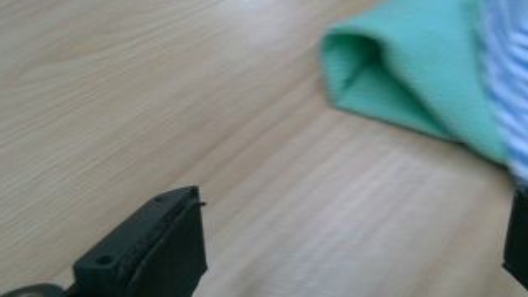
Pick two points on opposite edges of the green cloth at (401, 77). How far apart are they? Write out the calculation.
True size ≈ 7.0 cm
Edges: (327, 84), (481, 70)
Size in the image = √((481 - 327)² + (84 - 70)²) = 155 px
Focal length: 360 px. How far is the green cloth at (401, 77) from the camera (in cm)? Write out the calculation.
Distance = focal length × true size / size in the image = 360 × 7.0 / 155 = 16.3 cm
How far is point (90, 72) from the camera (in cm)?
18.1
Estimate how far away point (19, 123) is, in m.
0.167
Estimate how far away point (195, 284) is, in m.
0.092
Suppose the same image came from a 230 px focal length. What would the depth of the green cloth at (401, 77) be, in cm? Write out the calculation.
Distance = focal length × true size / size in the image = 230 × 7.0 / 155 = 10.4 cm
